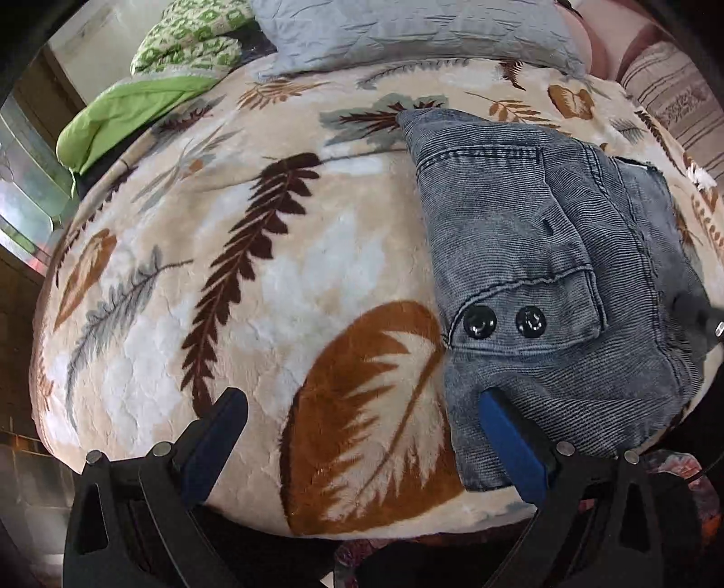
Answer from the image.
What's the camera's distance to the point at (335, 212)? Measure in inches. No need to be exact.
7 inches

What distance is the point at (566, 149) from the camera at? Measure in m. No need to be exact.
0.12 meters

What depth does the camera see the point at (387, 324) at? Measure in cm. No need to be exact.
15 centimeters

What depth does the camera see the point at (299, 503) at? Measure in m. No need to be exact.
0.13 meters

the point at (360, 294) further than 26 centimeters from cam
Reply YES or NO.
NO

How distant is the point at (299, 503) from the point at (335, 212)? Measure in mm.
188 millimeters

